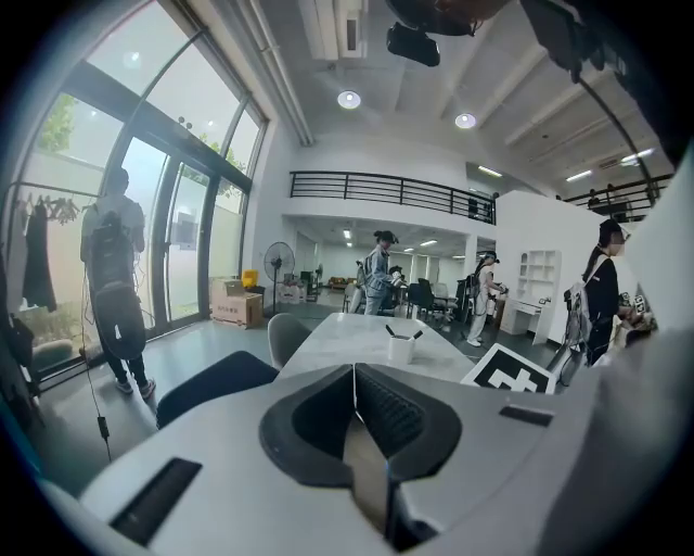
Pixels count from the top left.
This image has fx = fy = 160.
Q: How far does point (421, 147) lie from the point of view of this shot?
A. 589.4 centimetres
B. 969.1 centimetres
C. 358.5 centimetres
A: C. 358.5 centimetres
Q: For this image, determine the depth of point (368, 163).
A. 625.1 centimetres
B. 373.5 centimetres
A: B. 373.5 centimetres
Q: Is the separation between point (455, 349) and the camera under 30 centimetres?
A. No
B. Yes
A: A. No
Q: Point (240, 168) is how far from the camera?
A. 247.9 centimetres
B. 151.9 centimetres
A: A. 247.9 centimetres
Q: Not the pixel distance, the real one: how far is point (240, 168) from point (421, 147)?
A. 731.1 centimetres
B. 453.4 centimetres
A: B. 453.4 centimetres
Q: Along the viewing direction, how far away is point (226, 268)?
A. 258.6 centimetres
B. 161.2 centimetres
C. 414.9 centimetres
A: A. 258.6 centimetres
